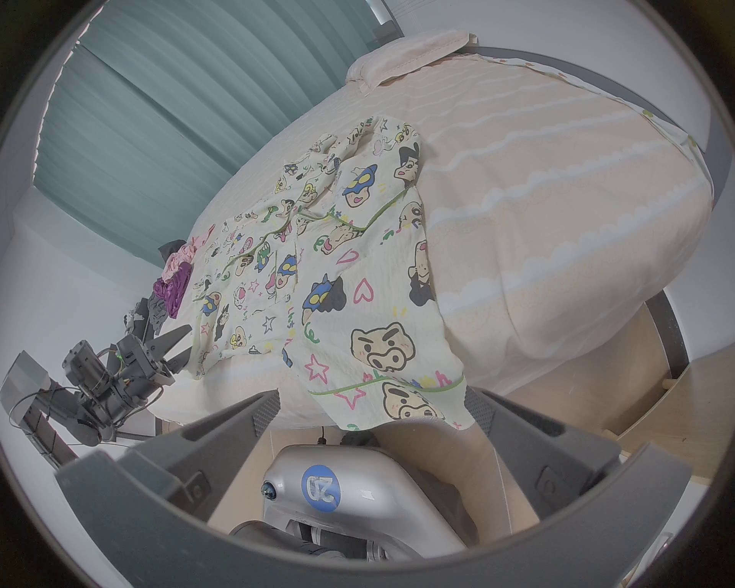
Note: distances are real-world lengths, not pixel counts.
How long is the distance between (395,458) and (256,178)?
2.986ft

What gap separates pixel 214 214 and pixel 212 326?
2.731 feet

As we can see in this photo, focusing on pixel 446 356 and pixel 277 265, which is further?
pixel 277 265

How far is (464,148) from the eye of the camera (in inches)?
7.57

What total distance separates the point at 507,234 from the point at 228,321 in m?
0.388

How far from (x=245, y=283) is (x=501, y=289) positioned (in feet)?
1.131

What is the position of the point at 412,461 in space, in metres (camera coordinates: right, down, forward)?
(0.122, 0.442, 0.423)

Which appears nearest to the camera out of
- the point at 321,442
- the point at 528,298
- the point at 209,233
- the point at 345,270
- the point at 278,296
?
the point at 528,298

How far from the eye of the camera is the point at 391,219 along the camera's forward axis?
186 millimetres

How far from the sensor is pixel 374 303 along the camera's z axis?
164 millimetres

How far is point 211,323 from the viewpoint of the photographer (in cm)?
31.8

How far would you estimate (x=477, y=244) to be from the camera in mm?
146

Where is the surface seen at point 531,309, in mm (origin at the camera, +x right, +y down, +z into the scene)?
(118, 11, 117)

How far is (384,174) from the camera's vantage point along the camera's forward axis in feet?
0.641

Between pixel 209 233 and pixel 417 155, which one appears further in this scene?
pixel 209 233

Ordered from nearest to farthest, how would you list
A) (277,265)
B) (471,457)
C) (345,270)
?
1. (345,270)
2. (277,265)
3. (471,457)

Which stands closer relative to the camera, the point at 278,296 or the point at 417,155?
the point at 417,155

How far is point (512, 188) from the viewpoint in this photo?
0.480ft

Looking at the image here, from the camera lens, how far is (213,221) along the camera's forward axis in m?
0.729

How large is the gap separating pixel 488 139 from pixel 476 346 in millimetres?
242

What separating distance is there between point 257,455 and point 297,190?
1.012m

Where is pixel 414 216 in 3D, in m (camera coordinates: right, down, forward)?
(0.044, -0.072, 0.174)

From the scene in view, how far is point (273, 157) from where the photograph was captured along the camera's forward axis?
2.038ft
